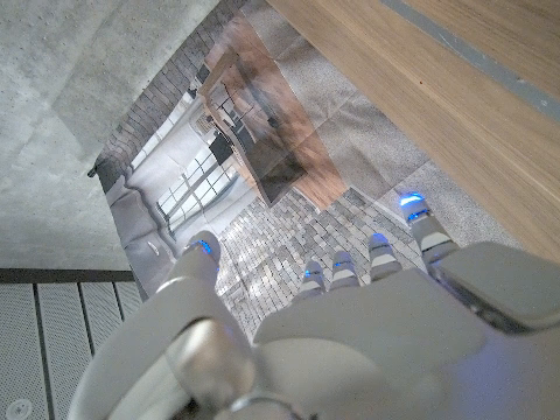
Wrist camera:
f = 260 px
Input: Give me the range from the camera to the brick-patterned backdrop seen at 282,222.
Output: 62.6 cm.
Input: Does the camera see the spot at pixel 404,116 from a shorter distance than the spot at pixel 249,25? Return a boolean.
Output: True
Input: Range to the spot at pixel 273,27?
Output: 73.2 cm.
